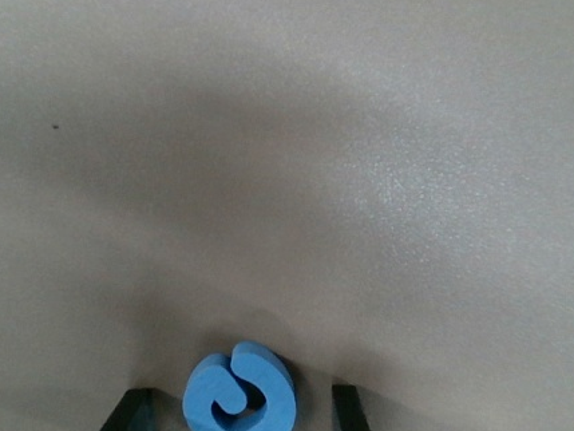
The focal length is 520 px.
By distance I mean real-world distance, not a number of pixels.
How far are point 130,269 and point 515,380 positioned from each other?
116 millimetres

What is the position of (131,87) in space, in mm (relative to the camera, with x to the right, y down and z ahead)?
(-42, -34, 138)

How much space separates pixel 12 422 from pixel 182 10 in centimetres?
12.7

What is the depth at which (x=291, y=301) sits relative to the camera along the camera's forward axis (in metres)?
0.146

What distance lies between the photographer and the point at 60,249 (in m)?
0.143

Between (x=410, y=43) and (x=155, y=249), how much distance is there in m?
0.089

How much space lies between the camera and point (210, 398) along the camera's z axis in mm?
141

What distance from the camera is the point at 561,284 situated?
5.82 inches

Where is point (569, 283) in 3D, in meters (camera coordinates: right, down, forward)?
(0.080, 0.019, 0.148)

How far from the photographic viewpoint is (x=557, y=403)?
0.152 m

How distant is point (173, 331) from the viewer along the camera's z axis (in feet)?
0.480

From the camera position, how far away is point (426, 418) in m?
0.151

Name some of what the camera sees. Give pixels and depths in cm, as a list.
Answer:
- round blue letter (205, 423): 14.2 cm

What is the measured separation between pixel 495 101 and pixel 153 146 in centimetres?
9.4

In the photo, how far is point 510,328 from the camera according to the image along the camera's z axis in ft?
0.488
